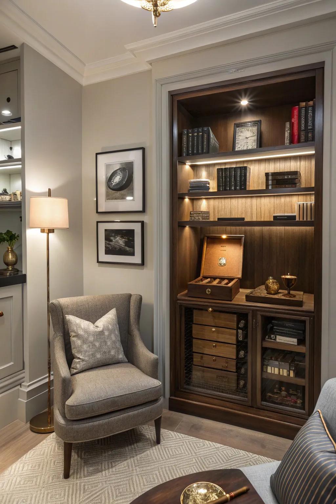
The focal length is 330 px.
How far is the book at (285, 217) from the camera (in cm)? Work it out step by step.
Edge pixels: (272, 217), (296, 217)
True size ≈ 16.8 cm
Size in the image = 296 - 272 = 24 px
Distance = focal length × true size / size in the image = 330 × 16.8 / 24 = 231.0 cm
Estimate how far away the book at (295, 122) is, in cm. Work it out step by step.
Edge pixels: (295, 105), (295, 144)
True size ≈ 27.3 cm
Size in the image = 144 - 105 = 39 px
Distance = focal length × true size / size in the image = 330 × 27.3 / 39 = 231.0 cm
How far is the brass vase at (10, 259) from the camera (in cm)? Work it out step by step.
Edge pixels: (9, 246), (9, 275)
True size ≈ 23.5 cm
Size in the image = 275 - 246 = 29 px
Distance = focal length × true size / size in the image = 330 × 23.5 / 29 = 267.4 cm
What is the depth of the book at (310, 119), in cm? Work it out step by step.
Edge pixels: (310, 101), (310, 141)
True size ≈ 28.2 cm
Size in the image = 141 - 101 = 40 px
Distance = focal length × true size / size in the image = 330 × 28.2 / 40 = 232.7 cm
